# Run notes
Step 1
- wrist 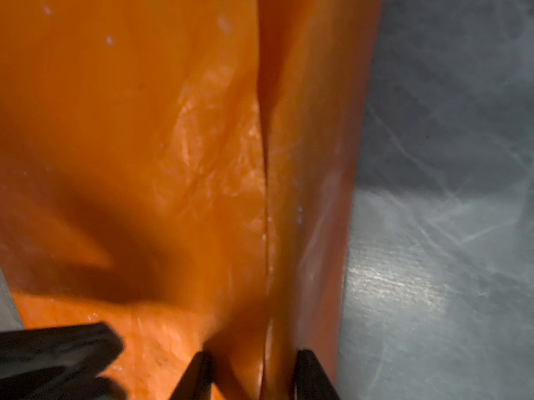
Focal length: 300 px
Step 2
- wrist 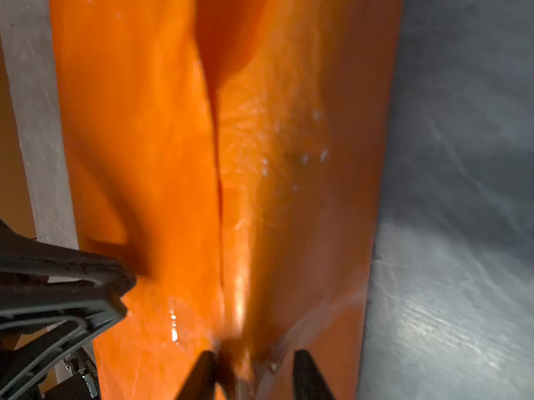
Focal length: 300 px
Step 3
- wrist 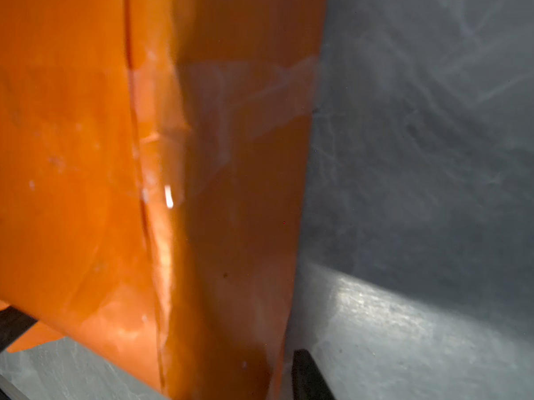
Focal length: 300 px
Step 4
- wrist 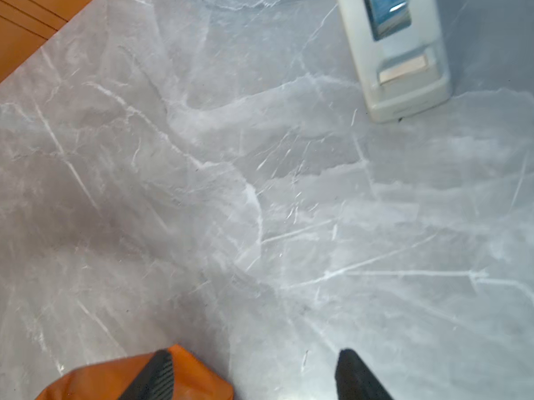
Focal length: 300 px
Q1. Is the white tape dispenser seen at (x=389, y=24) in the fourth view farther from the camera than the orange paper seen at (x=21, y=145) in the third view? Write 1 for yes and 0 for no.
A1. 1

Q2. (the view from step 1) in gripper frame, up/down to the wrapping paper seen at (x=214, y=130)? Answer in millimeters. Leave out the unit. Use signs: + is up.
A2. +70

